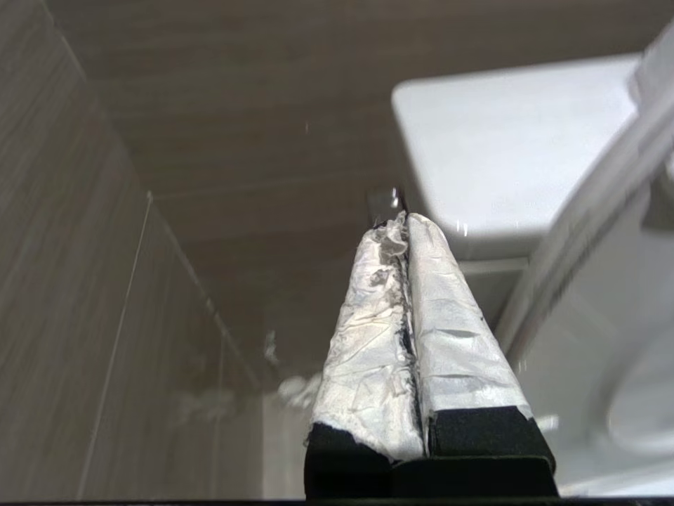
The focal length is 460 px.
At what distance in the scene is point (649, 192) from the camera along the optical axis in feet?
0.692

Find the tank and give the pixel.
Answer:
(510, 155)

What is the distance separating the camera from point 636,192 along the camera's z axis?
0.697 ft

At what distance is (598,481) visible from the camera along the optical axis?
0.437 metres

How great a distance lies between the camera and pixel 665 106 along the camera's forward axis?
192mm
